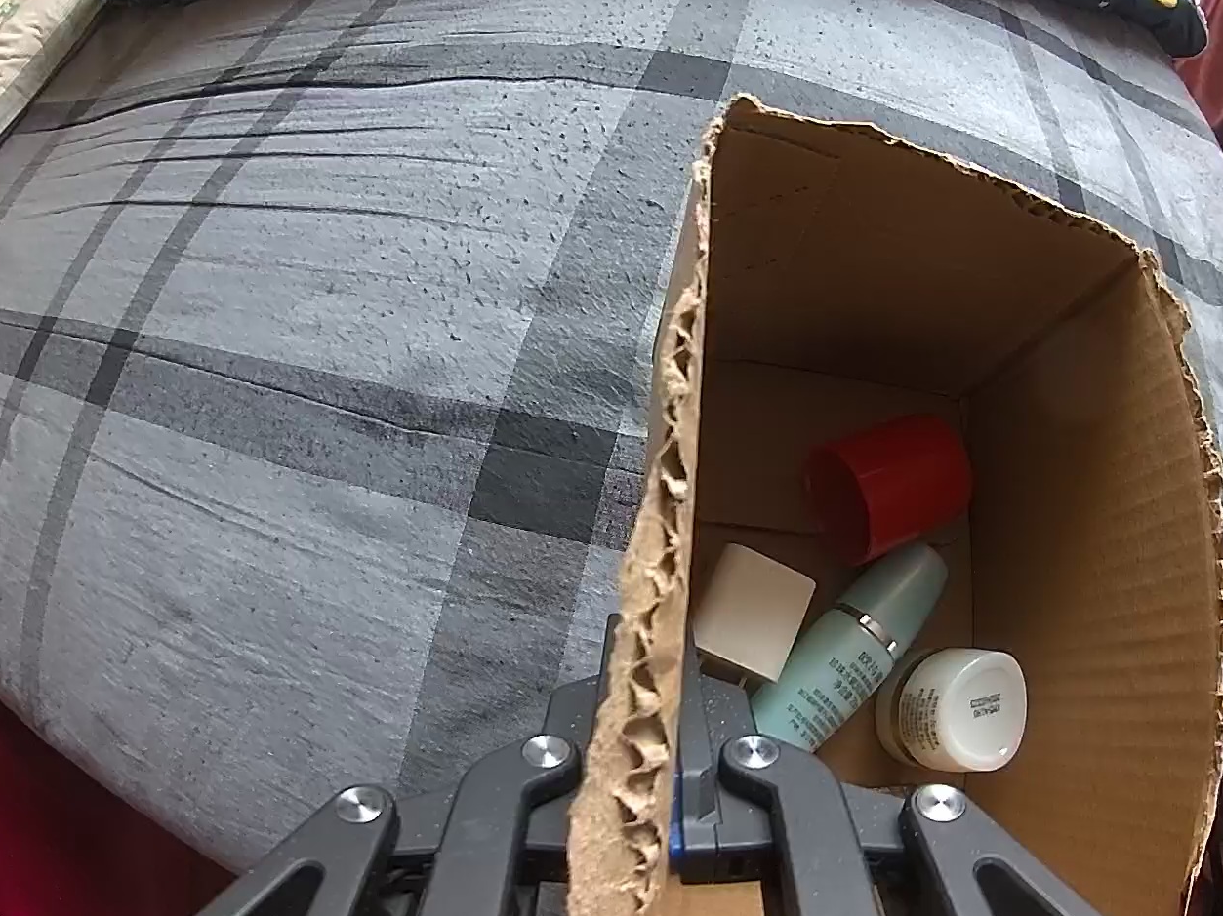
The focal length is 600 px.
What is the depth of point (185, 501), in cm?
19.9
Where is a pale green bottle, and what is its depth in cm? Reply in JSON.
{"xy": [849, 642], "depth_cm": 16.8}
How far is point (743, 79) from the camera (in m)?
0.268
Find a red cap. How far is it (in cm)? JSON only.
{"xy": [893, 482], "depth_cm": 17.8}
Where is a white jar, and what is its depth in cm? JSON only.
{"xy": [955, 707], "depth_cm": 15.2}
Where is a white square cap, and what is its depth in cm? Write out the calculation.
Location: (751, 609)
Edges: (702, 595), (796, 637)
Apparent size = √((796 - 702)² + (637 - 595)²) = 103 px
True size ≈ 3.0 cm
Depth = focal length × true size / apparent size = 600 × 3.0 / 103 = 17.5 cm
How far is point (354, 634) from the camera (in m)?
0.189
